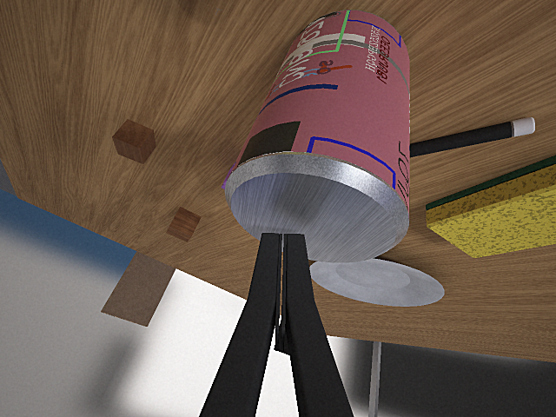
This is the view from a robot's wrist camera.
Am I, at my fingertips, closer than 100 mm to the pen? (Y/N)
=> N
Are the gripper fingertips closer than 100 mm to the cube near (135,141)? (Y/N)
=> N
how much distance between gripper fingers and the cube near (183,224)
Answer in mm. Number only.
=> 300
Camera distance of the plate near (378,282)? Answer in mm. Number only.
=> 412
